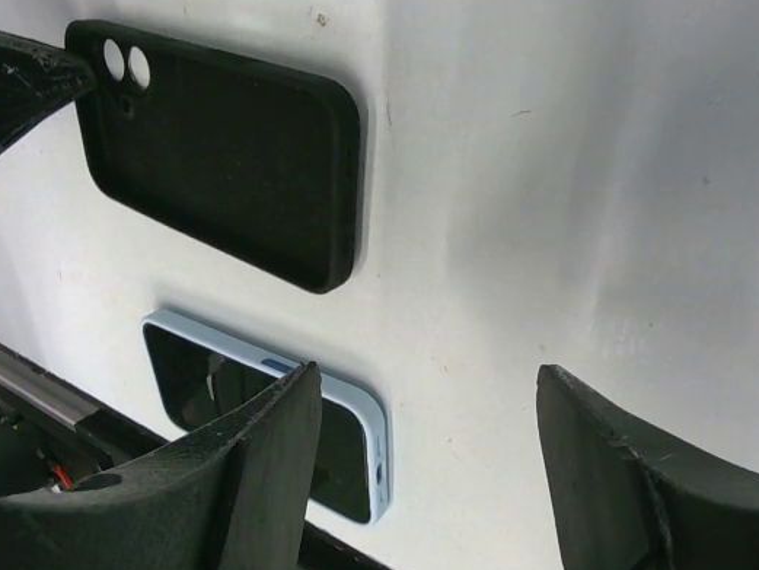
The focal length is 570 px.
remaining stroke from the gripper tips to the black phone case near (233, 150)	10.4 cm
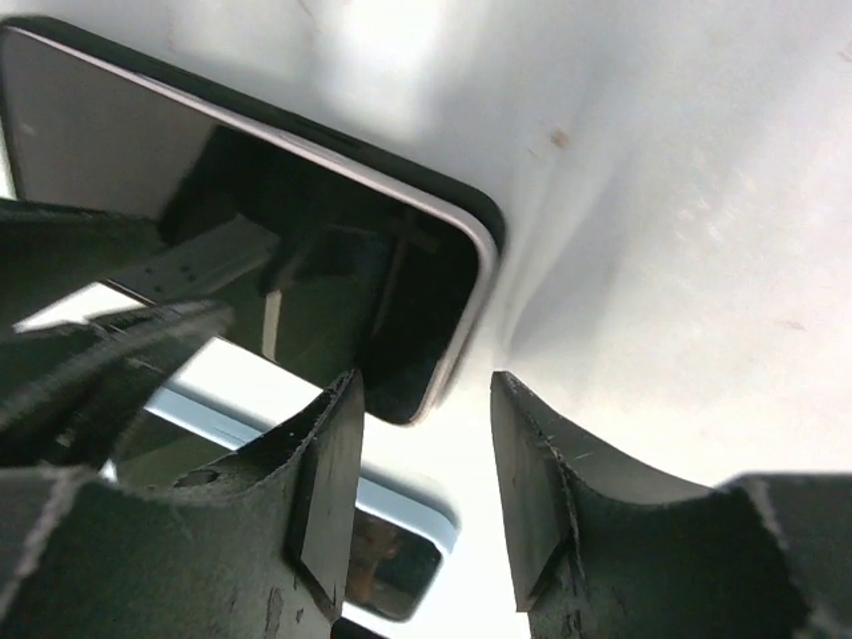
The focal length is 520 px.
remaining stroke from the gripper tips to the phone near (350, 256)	2.1 cm
